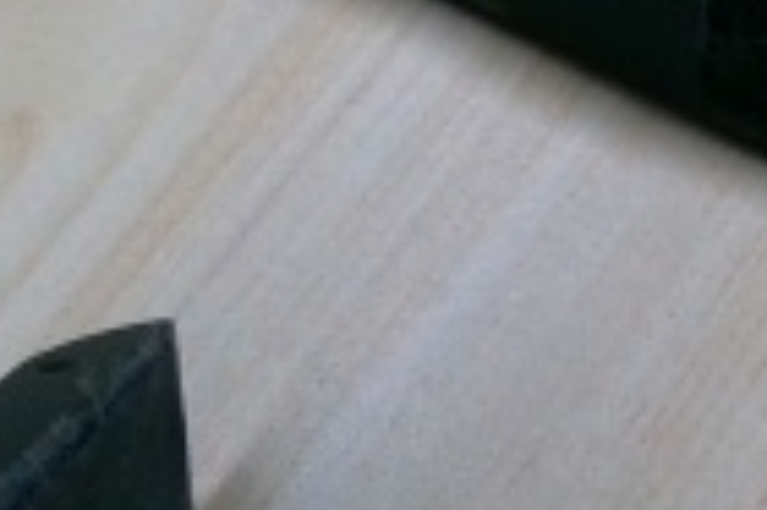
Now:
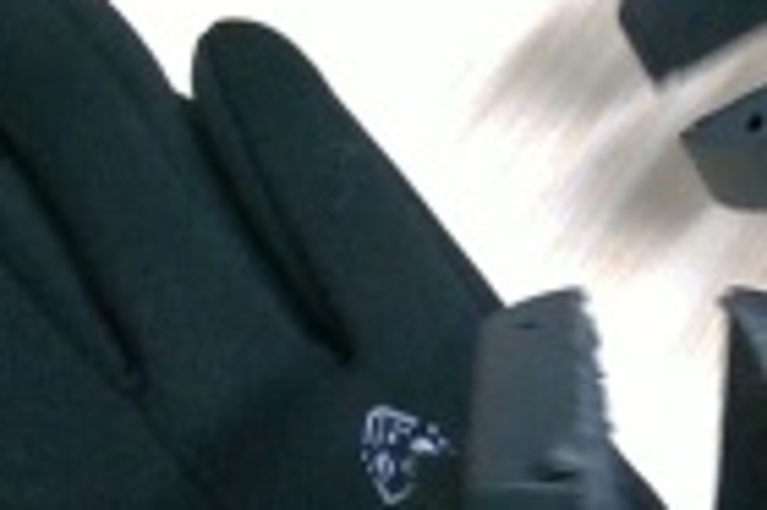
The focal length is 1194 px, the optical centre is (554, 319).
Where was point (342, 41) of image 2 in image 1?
out of view
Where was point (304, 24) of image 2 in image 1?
out of view
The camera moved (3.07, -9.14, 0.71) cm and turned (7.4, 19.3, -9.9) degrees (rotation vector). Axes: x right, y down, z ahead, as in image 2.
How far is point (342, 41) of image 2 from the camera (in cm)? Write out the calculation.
Same point in image 1: out of view, so can't triangulate
Depth ≈ 23.0 cm
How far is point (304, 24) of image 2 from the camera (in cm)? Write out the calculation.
Same point in image 1: out of view, so can't triangulate
Depth ≈ 22.8 cm
